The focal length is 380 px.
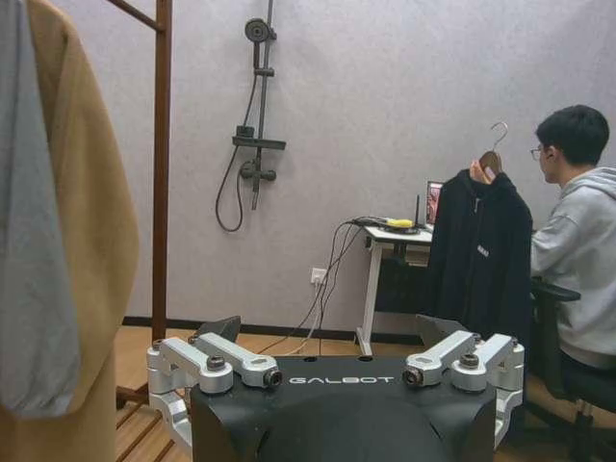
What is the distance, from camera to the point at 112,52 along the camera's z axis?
77.53 inches

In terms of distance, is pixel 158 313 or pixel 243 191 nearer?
pixel 158 313

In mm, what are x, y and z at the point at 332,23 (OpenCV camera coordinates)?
(119, -1113, 1968)

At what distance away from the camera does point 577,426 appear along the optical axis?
133.6 cm

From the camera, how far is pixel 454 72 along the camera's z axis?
2038 mm

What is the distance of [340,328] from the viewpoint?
7.457 ft

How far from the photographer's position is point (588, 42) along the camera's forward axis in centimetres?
203.7

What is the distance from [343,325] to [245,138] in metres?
1.210

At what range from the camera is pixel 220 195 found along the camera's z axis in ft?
6.898

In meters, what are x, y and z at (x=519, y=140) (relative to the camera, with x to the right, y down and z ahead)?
(1.179, -0.543, 2.118)

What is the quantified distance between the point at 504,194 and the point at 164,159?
107.4 cm

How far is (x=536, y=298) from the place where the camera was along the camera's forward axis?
1224mm

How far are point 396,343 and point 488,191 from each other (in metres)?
1.417

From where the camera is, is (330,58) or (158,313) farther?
(330,58)

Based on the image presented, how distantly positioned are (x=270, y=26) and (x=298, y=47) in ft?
0.567

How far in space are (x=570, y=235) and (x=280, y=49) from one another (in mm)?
1597

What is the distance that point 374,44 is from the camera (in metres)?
1.995

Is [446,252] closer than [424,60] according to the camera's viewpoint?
Yes

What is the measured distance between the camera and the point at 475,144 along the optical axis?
2114mm

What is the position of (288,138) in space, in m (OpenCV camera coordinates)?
(-0.116, -0.535, 2.064)

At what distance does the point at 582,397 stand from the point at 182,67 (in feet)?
7.185
